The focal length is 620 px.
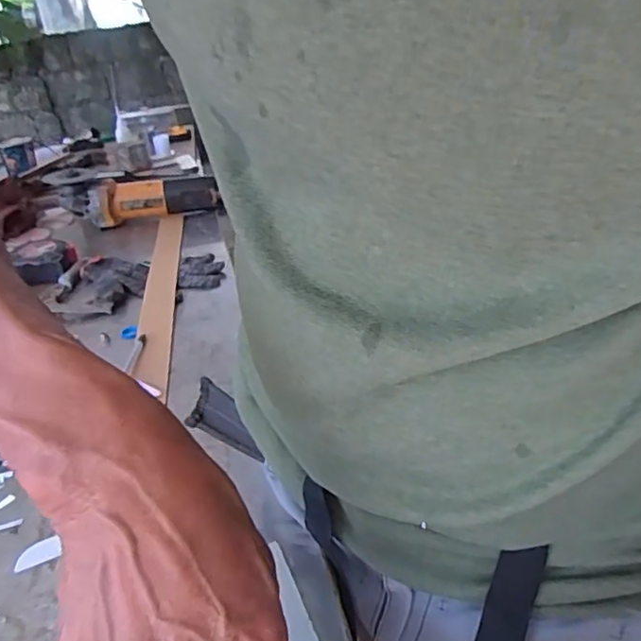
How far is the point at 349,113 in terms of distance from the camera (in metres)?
0.19

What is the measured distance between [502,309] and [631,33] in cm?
9.1

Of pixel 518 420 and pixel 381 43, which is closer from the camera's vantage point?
pixel 381 43

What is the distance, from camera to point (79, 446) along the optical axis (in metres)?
0.21

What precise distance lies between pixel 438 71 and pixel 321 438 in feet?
0.55

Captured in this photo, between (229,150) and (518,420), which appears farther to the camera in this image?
(229,150)

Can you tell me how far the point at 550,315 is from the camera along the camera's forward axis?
0.683ft

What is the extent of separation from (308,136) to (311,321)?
7.0 centimetres

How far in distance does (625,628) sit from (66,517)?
27.9 centimetres

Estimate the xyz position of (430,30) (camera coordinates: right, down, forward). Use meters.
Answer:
(0.027, -0.070, 0.164)

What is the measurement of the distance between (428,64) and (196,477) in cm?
15.1

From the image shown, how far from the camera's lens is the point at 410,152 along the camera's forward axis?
19.1 cm

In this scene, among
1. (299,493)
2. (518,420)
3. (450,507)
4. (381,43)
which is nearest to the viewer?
(381,43)

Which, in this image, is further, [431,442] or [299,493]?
[299,493]

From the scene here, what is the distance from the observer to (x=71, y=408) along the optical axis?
0.711ft

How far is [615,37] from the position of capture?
149mm

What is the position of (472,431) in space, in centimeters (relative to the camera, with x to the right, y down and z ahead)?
(5.9, 4.5, 23.7)

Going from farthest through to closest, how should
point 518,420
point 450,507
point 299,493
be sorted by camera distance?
point 299,493 → point 450,507 → point 518,420

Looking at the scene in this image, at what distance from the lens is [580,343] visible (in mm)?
222

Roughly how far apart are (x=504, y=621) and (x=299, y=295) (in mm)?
203

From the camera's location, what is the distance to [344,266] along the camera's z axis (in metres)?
0.25

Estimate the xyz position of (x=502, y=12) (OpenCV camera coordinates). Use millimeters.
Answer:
(42, -69, 154)

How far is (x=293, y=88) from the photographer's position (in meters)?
0.20
